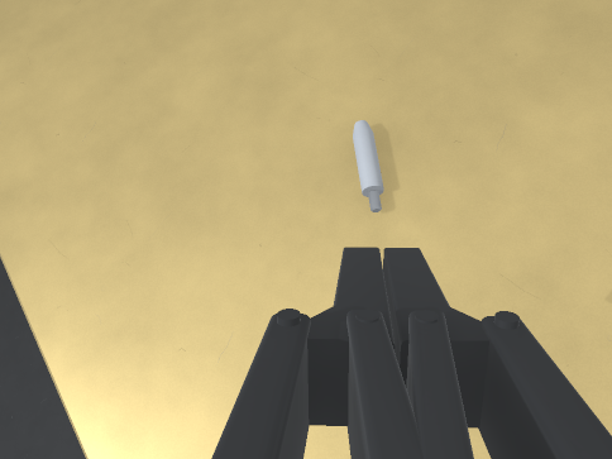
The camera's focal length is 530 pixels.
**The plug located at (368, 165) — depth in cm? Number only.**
26.5

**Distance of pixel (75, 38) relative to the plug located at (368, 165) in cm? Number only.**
24.4

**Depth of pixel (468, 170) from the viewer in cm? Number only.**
26.3

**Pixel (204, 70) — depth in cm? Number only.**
33.7

